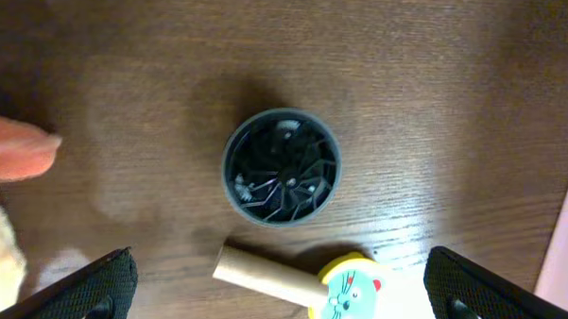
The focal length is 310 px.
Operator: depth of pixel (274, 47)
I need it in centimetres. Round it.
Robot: Around 14 centimetres.
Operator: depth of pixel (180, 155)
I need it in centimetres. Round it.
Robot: Around 15 centimetres.
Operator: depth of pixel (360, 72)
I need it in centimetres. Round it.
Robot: Around 15 centimetres.
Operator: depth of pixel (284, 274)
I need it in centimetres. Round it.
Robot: Around 16 centimetres.
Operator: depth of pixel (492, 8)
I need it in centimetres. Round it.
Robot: Around 16 centimetres.
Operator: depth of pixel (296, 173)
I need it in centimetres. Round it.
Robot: Around 13 centimetres.
